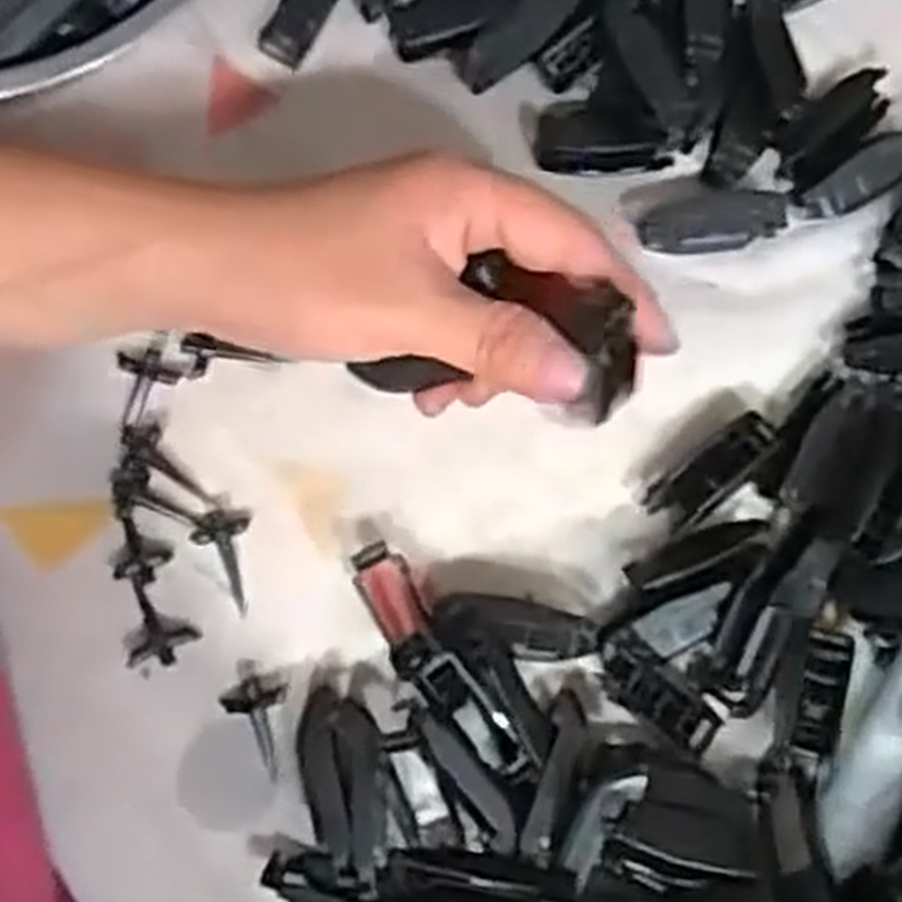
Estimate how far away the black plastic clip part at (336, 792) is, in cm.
36.6
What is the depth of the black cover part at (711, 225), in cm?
42.1
